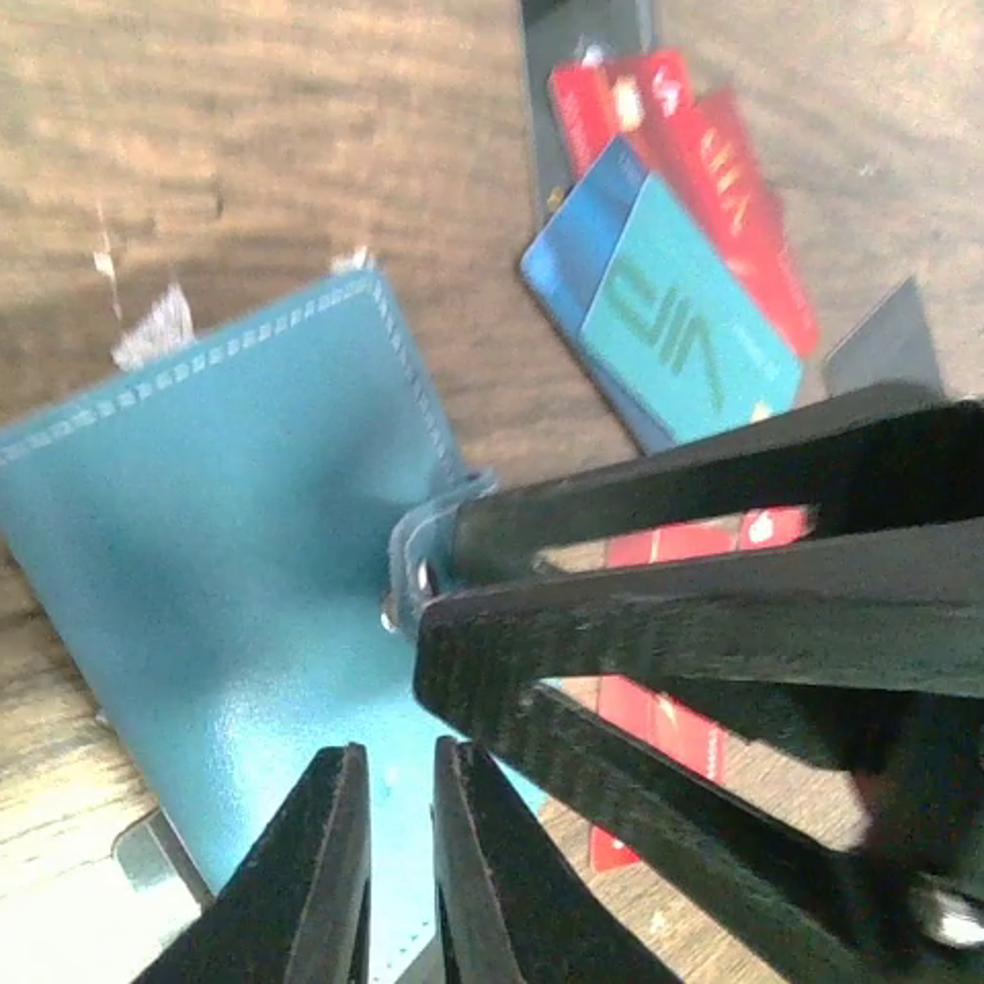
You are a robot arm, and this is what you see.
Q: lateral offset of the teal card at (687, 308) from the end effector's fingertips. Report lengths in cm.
Right: 7.6 cm
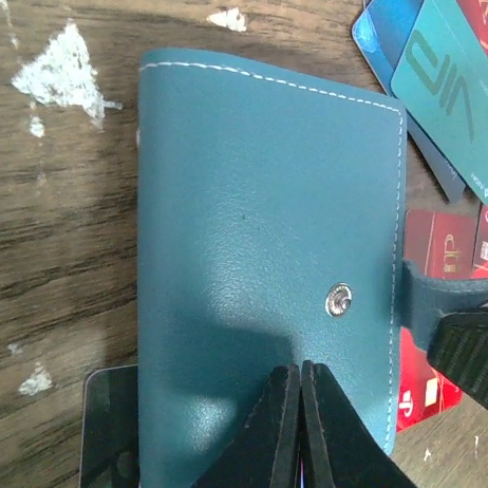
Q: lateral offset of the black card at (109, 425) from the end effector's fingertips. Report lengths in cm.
Left: 4.1 cm
